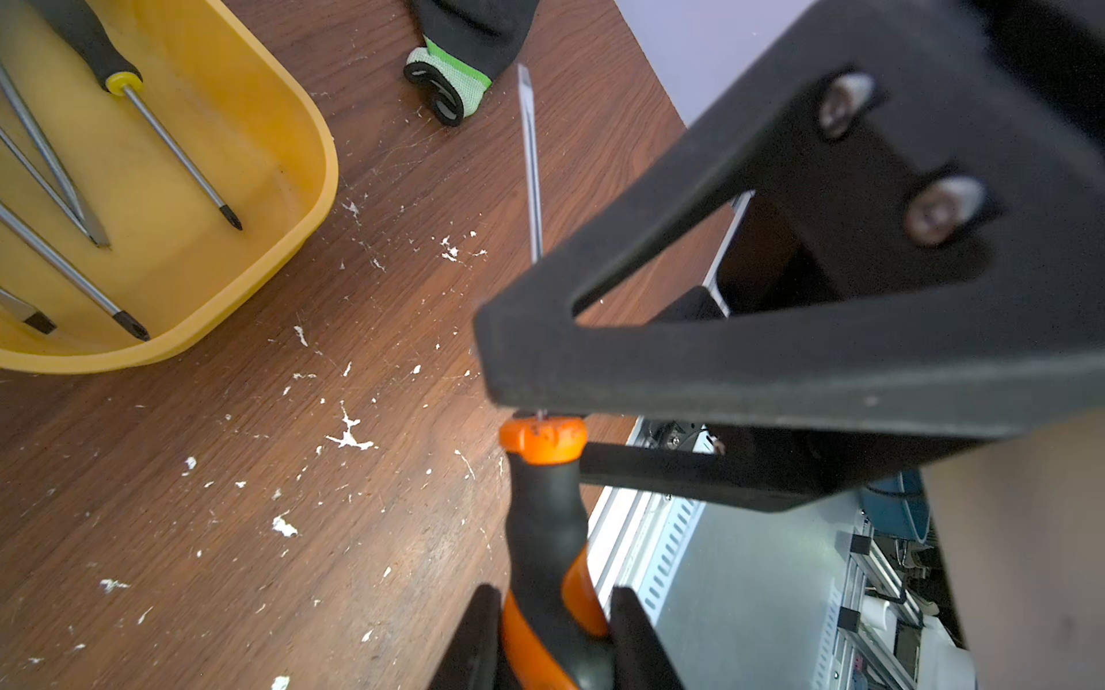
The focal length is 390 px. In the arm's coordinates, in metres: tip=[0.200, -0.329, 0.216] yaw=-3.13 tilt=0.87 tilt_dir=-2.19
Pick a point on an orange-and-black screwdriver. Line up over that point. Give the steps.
Orange-and-black screwdriver: at (558, 650)
Going straight down, the gripper lands at: (381, 505)
Error right in the picture ~ -0.016 m (as if seen from straight overhead; perspective puts the point's pixel right of the landing spot)
Error up in the picture ~ 0.000 m
Picture right, in the arm's axes = (cos(yaw), sin(yaw)) = (cos(-3.13), sin(-3.13)) = (-1.000, -0.012)
Picture up, in the arm's axes = (-sin(yaw), cos(yaw)) = (0.012, -1.000)
Move = error right * picture right + error up * picture up = -0.016 * (-1.000, -0.012) + 0.000 * (0.012, -1.000) = (0.016, 0.000) m
Target = tip + move = (0.200, -0.329) + (0.016, 0.000) = (0.216, -0.329) m
Distance to move = sqrt(0.016**2 + 0.000**2) = 0.016 m
Lined up before moving (within 0.02 m)? 0.016 < 0.02, so yes
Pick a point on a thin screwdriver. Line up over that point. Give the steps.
Thin screwdriver: at (94, 291)
Going straight down, the gripper lands at: (381, 505)
Error right in the picture ~ -0.140 m
Error up in the picture ~ 0.104 m
Picture right, in the arm's axes = (cos(yaw), sin(yaw)) = (cos(-3.13), sin(-3.13)) = (-1.000, -0.012)
Picture up, in the arm's axes = (-sin(yaw), cos(yaw)) = (0.012, -1.000)
Move = error right * picture right + error up * picture up = -0.140 * (-1.000, -0.012) + 0.104 * (0.012, -1.000) = (0.141, -0.102) m
Target = tip + move = (0.200, -0.329) + (0.141, -0.102) = (0.341, -0.431) m
Distance to move = sqrt(0.141**2 + (-0.102)**2) = 0.174 m
Lined up before moving (within 0.02 m)? 0.174 >= 0.02, so no
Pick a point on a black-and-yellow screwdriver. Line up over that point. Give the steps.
Black-and-yellow screwdriver: at (117, 82)
Going straight down, the gripper lands at: (381, 505)
Error right in the picture ~ -0.145 m
Error up in the picture ~ 0.204 m
Picture right, in the arm's axes = (cos(yaw), sin(yaw)) = (cos(-3.13), sin(-3.13)) = (-1.000, -0.012)
Picture up, in the arm's axes = (-sin(yaw), cos(yaw)) = (0.012, -1.000)
Move = error right * picture right + error up * picture up = -0.145 * (-1.000, -0.012) + 0.204 * (0.012, -1.000) = (0.147, -0.202) m
Target = tip + move = (0.200, -0.329) + (0.147, -0.202) = (0.347, -0.531) m
Distance to move = sqrt(0.147**2 + (-0.202)**2) = 0.250 m
Lined up before moving (within 0.02 m)? 0.250 >= 0.02, so no
